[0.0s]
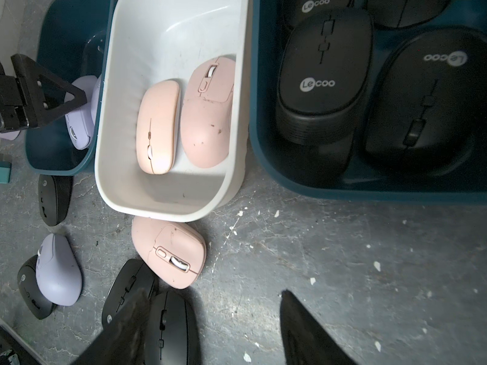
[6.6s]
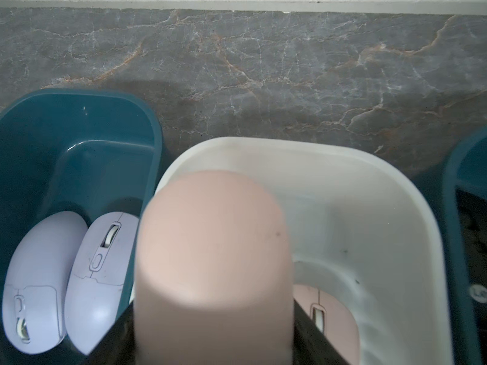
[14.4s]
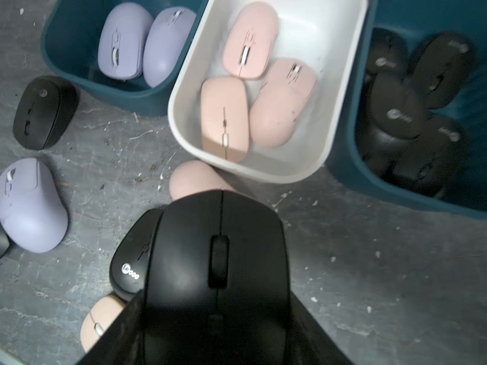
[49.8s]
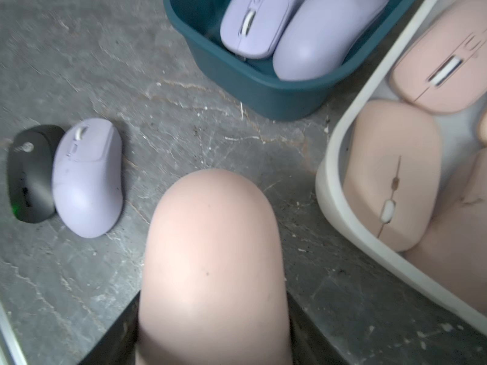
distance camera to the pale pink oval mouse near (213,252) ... 2.7in
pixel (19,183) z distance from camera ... 6.7in
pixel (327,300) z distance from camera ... 6.6in
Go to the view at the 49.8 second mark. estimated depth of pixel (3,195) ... 7.7in
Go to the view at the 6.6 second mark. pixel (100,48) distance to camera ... 9.8in
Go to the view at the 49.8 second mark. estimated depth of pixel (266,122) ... 7.8in
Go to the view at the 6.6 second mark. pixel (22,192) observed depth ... 6.7in
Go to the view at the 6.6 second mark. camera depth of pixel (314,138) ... 8.2in
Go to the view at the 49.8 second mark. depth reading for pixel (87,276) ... 6.9in
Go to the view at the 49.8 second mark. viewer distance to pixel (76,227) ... 6.6in
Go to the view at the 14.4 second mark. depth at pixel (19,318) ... 8.0in
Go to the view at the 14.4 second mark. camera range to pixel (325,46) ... 11.2in
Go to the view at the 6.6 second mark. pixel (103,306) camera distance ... 5.3in
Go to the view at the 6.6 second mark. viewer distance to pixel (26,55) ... 9.9in
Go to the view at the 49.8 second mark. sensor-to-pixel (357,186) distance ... 6.2in
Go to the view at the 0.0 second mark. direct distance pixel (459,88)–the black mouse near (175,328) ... 11.4in
